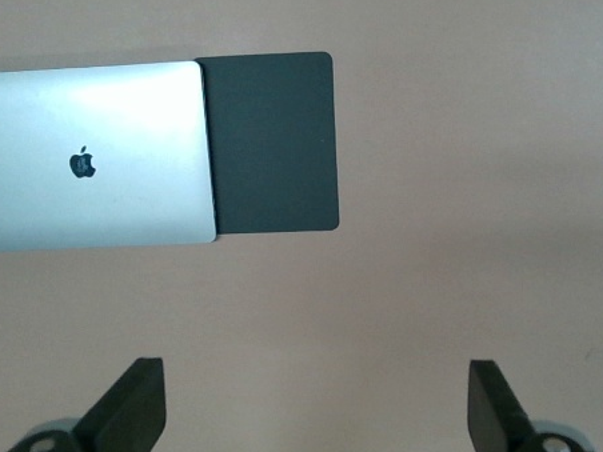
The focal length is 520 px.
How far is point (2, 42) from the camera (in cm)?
59.2
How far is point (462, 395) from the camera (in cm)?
65.0
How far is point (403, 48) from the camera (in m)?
0.585
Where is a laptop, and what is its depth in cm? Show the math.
Position in the image: (79, 158)
Edge pixels: (74, 68), (85, 247)
Size in pixels = √((85 − 74)² + (247 − 68)²) = 179 px
True size ≈ 21.2 cm
Distance = focal length × true size ÷ size in pixels = 520 × 21.2 ÷ 179 = 61.6 cm
